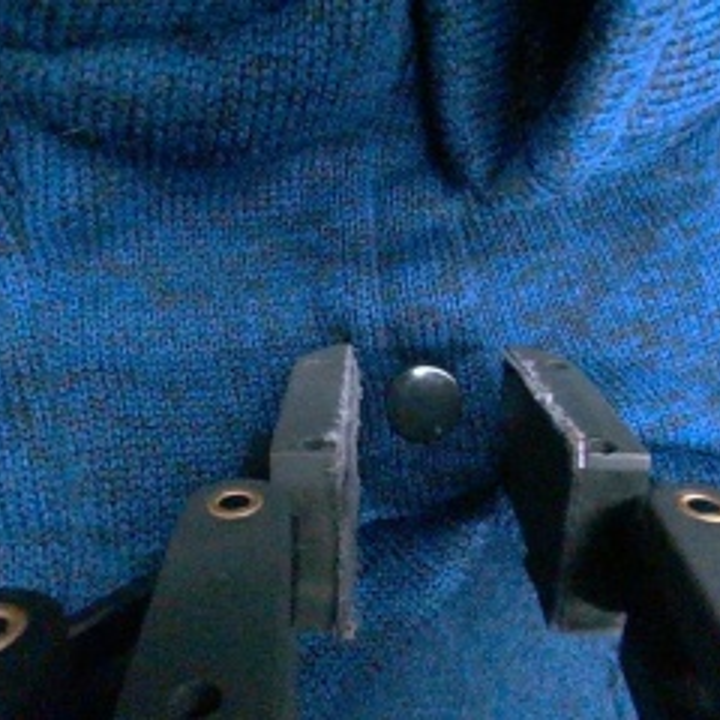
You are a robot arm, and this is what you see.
Query: If this image were projected onto a thin translucent screen, which side of the small dark button at (424, 403) would the blue knit seem to be on, left or right, to someone standing beside the projector?
Result: left
Query: After rotating the image 360 degrees, is the blue knit on the right or left of the small dark button at (424, 403)?
Result: left
Query: Counting pixel rows from the top of the image, which of the blue knit or the small dark button at (424, 403) has the lower row index?
Result: the blue knit
